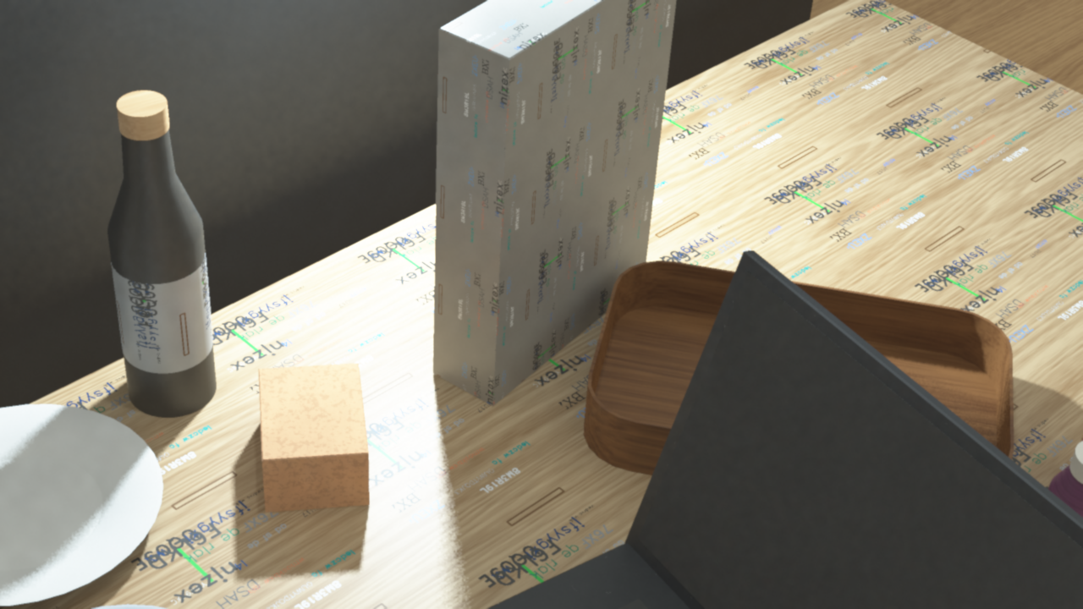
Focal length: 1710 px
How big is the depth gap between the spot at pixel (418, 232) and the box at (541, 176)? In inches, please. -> The distance from the camera to the spot at pixel (418, 232) exceeds that to the box at (541, 176) by 9.3 in.
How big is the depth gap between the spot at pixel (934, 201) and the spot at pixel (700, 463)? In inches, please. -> The distance from the camera to the spot at pixel (934, 201) exceeds that to the spot at pixel (700, 463) by 15.5 in.
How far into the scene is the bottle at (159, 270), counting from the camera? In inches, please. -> Relative to the camera, the bottle at (159, 270) sits at a depth of 42.6 in.
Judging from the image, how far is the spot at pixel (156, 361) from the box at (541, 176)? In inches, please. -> The spot at pixel (156, 361) and the box at (541, 176) are 11.1 in apart.
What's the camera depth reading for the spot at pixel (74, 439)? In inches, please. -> The distance from the camera to the spot at pixel (74, 439) comes out to 44.3 in.
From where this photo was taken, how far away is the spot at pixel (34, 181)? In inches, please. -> The estimated depth of the spot at pixel (34, 181) from the camera is 45.8 in.
